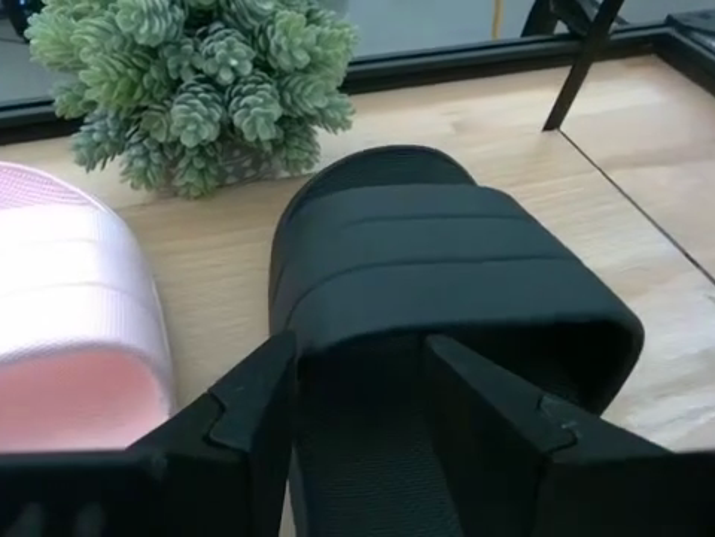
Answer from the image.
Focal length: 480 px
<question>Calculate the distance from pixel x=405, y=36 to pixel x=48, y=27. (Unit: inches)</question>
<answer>approx. 93.1 in</answer>
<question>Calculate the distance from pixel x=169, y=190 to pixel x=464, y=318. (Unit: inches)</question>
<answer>approx. 6.2 in</answer>
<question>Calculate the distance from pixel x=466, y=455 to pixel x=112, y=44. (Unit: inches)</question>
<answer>approx. 7.4 in</answer>
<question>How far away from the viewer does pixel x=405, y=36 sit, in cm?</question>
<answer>approx. 230.4 cm</answer>
